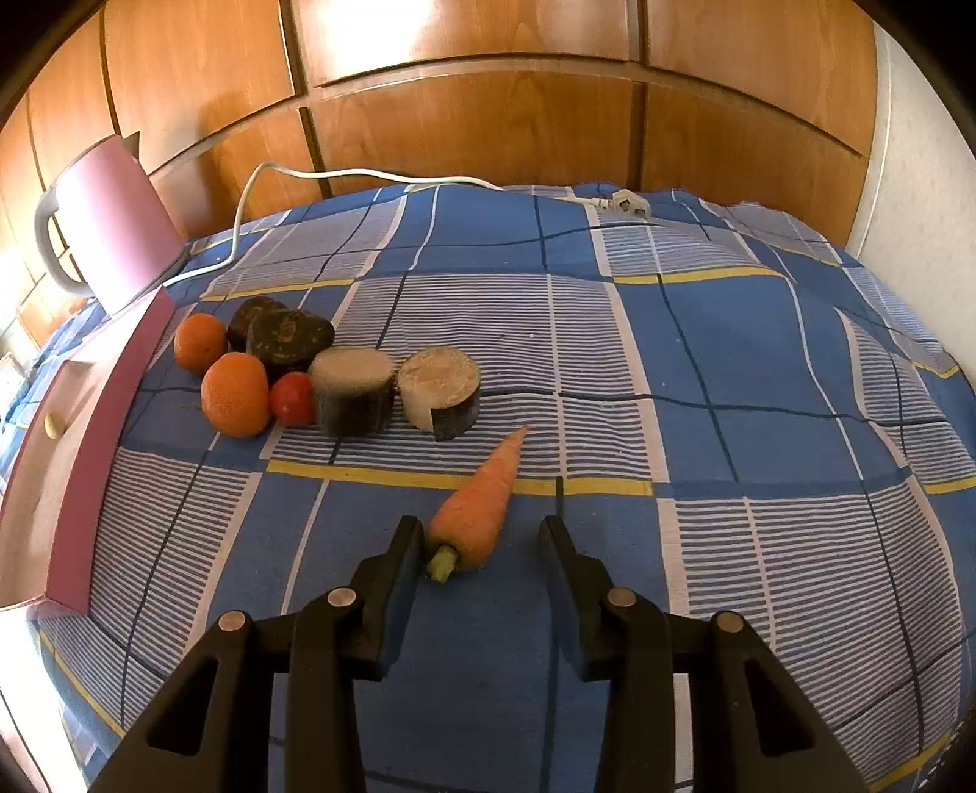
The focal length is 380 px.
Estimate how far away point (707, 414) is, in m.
0.150
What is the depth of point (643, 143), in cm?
30.4
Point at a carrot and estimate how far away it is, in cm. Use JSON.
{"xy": [465, 527], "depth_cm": 10.6}
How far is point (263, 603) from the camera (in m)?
0.107
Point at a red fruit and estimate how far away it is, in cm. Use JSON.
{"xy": [293, 398], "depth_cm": 14.7}
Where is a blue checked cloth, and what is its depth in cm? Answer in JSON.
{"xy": [754, 433], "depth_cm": 14.1}
